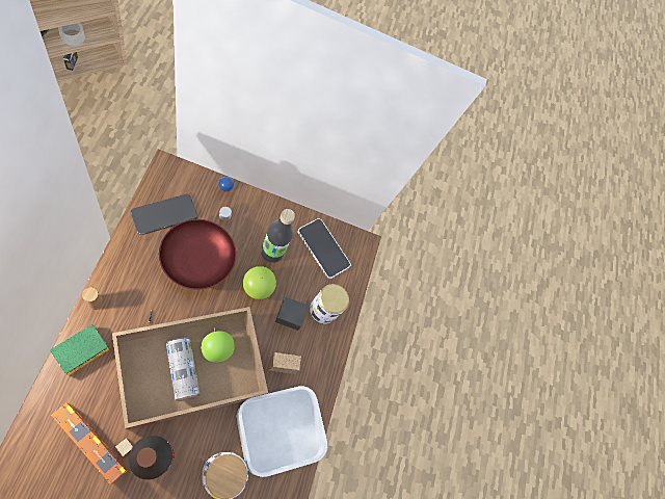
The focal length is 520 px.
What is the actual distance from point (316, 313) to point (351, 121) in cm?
48.1

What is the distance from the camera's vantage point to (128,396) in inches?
45.52

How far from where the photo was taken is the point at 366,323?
92.91 inches

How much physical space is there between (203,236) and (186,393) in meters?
0.392

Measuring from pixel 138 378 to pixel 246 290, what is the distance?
12.21 inches

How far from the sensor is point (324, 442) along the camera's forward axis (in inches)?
46.48

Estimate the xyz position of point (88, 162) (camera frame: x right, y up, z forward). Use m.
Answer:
(-1.068, 0.380, 2.298)

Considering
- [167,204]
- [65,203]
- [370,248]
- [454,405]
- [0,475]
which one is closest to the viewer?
[0,475]

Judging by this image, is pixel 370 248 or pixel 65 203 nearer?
pixel 370 248

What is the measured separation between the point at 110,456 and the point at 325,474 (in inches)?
47.34

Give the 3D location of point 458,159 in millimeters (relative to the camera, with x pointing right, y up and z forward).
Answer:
(682, 485, 2832)

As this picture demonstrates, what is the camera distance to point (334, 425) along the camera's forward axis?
216.4 cm

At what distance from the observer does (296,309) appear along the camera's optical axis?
50.47 inches

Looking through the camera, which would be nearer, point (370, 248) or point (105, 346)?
point (105, 346)

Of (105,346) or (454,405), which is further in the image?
(454,405)

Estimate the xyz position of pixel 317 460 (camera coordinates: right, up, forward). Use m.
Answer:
(-0.033, -0.467, 1.163)

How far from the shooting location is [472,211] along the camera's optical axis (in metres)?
2.732

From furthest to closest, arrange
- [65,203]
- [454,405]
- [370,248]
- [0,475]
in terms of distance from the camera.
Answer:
[454,405] → [65,203] → [370,248] → [0,475]

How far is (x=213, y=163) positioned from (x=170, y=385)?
0.749 metres

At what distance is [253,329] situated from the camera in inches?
47.52

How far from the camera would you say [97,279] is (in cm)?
123.1

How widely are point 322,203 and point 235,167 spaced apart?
0.296 m

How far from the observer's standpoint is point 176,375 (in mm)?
1152
